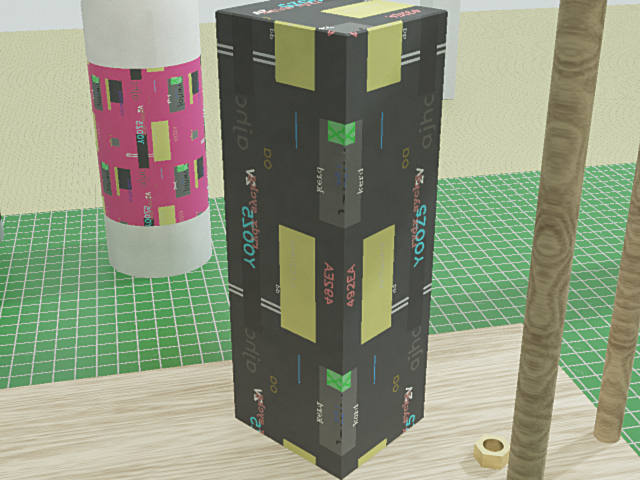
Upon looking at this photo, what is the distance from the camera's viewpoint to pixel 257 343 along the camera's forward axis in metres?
0.439

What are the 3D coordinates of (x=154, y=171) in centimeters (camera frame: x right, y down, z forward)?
(-11.1, -4.6, 59.4)

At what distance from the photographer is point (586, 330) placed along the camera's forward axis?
561 mm

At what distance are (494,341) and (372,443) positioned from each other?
5.45 inches

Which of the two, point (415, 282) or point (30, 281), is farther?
point (30, 281)

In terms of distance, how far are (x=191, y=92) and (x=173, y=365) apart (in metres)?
0.185

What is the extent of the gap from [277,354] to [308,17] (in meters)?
0.162

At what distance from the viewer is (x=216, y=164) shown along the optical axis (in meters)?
2.732

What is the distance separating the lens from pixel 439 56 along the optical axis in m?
0.388

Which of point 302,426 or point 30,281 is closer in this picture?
point 302,426

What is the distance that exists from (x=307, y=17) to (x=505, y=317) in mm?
283

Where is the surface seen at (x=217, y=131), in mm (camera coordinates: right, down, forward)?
(-351, -371, 3030)

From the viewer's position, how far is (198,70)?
595mm

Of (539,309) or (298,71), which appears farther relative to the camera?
(298,71)

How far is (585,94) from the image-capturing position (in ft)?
0.866

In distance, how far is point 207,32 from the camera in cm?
450.4

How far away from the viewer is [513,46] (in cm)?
421.2
